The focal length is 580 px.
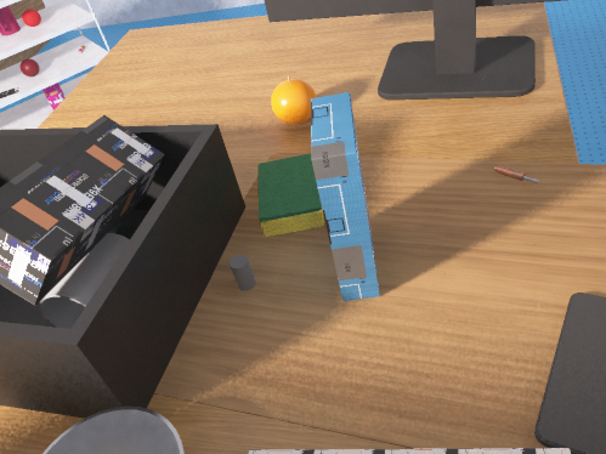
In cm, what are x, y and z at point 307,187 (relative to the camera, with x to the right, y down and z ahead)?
(0.6, -4.6, 67.6)

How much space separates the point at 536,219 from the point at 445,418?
0.255m

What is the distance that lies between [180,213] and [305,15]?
0.451m

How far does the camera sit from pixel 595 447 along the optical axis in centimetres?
41.4

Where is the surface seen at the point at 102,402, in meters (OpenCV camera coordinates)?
(-0.172, 0.150, 0.497)

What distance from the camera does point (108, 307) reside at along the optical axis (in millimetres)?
471

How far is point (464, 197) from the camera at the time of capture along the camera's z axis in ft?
2.153

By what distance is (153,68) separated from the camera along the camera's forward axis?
1.097m

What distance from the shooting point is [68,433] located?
46.9 centimetres

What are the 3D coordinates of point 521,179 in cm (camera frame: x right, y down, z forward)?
(24.7, -5.4, 65.3)

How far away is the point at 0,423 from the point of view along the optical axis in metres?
0.548

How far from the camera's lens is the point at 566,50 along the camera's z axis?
2.551m

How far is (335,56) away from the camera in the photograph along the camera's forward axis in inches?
38.94

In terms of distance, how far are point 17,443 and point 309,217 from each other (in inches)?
14.17

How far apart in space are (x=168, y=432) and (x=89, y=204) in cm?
22.7

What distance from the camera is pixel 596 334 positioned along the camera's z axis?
482 mm

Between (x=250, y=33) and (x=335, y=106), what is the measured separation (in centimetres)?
68.4
